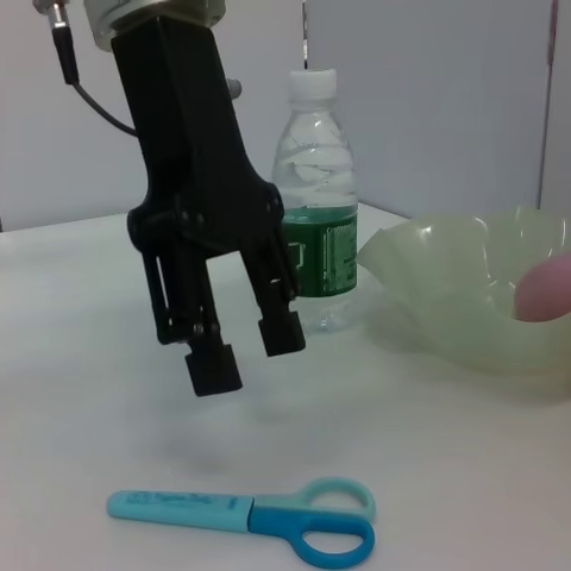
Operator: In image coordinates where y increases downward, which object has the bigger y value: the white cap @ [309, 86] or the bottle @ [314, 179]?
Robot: The bottle.
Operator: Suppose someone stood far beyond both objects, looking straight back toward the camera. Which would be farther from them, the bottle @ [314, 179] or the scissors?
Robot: The scissors.
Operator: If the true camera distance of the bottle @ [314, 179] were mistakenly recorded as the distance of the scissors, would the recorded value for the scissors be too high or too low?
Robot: Too high.
